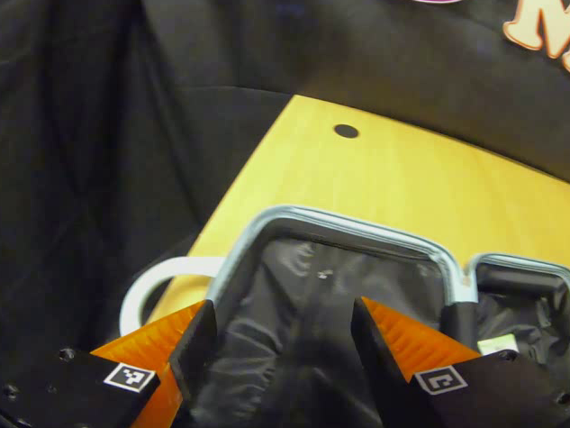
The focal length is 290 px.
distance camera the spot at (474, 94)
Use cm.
50.0 centimetres
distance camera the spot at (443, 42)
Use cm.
42.2 centimetres
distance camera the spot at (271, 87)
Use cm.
59.3 centimetres
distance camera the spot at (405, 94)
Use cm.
54.5 centimetres
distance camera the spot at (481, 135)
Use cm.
57.7 centimetres
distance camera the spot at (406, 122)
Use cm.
60.4 centimetres
